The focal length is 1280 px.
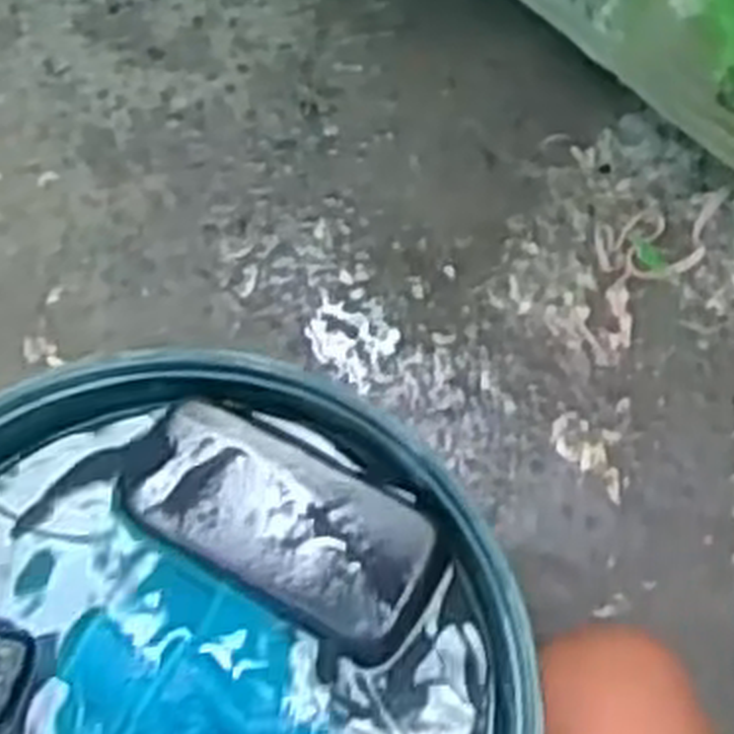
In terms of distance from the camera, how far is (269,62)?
0.972m

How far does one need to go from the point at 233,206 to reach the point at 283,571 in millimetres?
426

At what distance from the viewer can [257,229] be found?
3.056 feet

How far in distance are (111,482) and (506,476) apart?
14.27 inches

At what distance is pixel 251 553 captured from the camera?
1.879ft

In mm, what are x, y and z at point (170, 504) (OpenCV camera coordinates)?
(-86, 59, 577)

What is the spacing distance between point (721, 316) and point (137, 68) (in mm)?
475

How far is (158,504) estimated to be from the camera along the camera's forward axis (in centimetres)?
57.7

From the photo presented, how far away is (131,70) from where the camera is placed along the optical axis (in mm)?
968

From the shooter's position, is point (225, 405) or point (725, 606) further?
point (725, 606)

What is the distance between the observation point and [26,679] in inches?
22.95

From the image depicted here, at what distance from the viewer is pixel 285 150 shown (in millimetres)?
953

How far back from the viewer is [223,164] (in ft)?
3.105

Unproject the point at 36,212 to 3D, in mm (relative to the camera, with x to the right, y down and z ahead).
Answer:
(-239, -113, 940)

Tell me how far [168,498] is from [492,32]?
1.766ft

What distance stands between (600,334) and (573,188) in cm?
11.5

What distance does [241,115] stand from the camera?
95.9cm

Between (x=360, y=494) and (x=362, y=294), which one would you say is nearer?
(x=360, y=494)

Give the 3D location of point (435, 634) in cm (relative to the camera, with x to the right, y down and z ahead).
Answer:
(3.3, 12.7, 62.8)

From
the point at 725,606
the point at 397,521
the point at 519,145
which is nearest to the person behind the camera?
the point at 397,521

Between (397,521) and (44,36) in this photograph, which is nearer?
(397,521)

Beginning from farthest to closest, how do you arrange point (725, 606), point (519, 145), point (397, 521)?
point (519, 145)
point (725, 606)
point (397, 521)

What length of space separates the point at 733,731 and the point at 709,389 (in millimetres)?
227
